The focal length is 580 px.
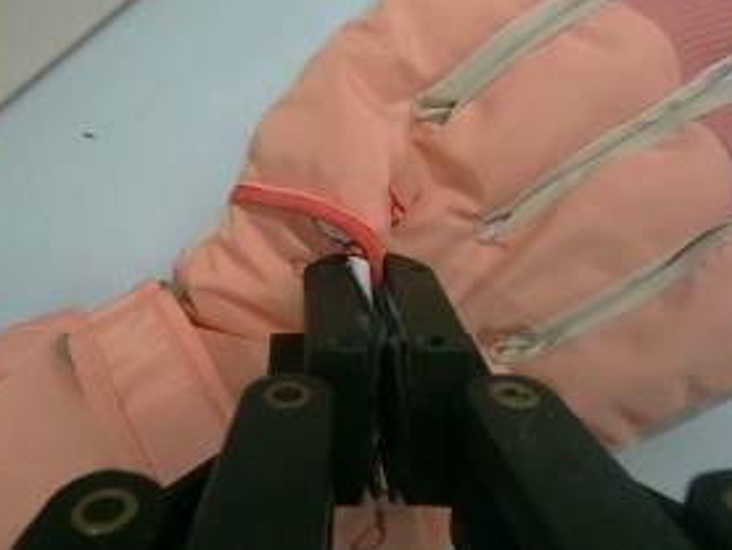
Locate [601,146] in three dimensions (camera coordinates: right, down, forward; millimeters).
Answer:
(42, -23, 107)

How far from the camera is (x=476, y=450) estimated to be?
0.07 meters

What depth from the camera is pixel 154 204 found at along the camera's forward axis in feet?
0.55

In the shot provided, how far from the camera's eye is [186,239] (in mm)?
165

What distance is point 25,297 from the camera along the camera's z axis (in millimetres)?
157

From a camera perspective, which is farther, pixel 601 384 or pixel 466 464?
pixel 601 384

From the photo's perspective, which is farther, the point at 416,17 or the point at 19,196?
the point at 19,196

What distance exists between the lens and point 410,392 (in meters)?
0.08

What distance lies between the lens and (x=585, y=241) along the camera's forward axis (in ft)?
0.34

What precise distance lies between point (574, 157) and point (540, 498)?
0.229ft

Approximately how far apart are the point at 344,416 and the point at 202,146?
4.90 inches

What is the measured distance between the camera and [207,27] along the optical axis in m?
0.19

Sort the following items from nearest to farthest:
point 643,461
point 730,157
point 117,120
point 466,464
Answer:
point 466,464 < point 730,157 < point 643,461 < point 117,120

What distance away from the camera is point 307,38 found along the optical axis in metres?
0.19

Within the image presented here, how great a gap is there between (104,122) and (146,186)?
0.03 m

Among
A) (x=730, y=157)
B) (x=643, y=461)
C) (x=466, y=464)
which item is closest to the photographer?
(x=466, y=464)

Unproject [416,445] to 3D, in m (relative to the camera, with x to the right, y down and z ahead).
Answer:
(0.007, 0.023, 0.078)

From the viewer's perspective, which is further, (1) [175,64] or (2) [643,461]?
(1) [175,64]

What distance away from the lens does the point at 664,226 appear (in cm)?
10.3

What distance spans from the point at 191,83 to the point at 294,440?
155mm

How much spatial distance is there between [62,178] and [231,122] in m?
0.06

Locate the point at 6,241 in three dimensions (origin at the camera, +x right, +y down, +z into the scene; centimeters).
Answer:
(-10.8, -1.0, 16.3)

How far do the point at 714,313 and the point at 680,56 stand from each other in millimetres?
44
